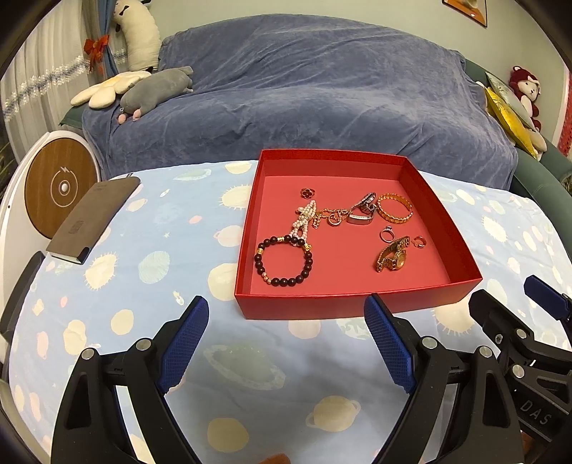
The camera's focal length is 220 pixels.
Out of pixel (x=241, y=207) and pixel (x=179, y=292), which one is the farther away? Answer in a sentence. The more distant is pixel (x=241, y=207).
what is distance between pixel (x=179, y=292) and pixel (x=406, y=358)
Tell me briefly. 219 millimeters
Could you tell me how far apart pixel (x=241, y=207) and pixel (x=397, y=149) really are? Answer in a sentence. They're about 702 millimeters apart.
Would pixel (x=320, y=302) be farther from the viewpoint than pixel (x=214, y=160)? Nope
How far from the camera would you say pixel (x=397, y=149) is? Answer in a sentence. It's about 717 millimeters away.
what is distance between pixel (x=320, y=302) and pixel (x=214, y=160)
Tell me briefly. roughly 795 millimeters
